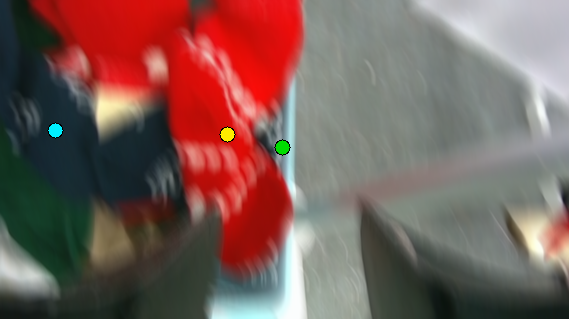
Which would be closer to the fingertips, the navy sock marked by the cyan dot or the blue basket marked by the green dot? The closer one is the blue basket.
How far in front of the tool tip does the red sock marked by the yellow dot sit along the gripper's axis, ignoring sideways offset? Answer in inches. The red sock marked by the yellow dot: 3.0 inches.
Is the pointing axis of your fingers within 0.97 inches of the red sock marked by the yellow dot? no
